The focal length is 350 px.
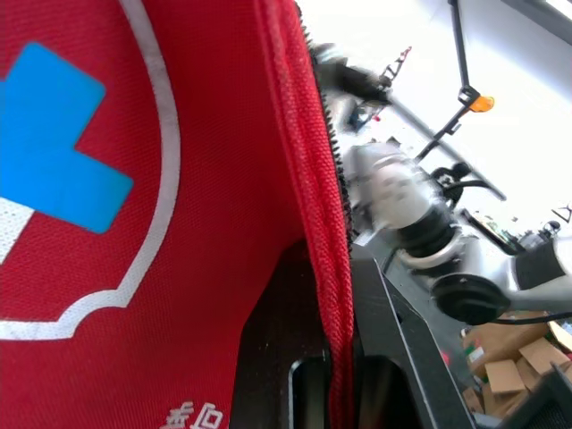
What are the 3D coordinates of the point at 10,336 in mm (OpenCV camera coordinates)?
(-79, 33, 98)

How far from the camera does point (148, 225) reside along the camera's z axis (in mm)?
97

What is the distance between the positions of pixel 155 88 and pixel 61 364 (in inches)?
3.46

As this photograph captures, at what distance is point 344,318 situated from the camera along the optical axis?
0.200 feet

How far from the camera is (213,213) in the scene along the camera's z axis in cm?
9.5

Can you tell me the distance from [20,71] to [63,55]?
1.2 cm

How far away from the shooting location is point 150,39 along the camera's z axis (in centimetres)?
8.2

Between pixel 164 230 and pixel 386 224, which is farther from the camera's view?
pixel 386 224

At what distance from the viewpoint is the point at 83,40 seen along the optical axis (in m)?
0.08

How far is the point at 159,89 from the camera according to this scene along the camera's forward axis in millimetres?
86

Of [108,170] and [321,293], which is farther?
[108,170]

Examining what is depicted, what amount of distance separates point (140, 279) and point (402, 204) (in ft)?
0.77

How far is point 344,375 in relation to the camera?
61mm

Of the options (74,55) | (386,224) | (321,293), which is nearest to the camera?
(321,293)

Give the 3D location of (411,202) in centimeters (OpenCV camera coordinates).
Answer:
(10.2, -1.4, 28.8)

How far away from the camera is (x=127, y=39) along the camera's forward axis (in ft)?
0.27

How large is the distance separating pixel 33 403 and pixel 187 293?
5.9 centimetres

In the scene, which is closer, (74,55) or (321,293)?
(321,293)

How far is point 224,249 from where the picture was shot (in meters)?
0.10

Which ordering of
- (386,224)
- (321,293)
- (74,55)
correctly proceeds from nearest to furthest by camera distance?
(321,293), (74,55), (386,224)

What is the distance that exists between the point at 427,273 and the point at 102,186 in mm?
305

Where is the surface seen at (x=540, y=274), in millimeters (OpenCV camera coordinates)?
(226, 49, 309)

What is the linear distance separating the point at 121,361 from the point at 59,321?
0.02 metres
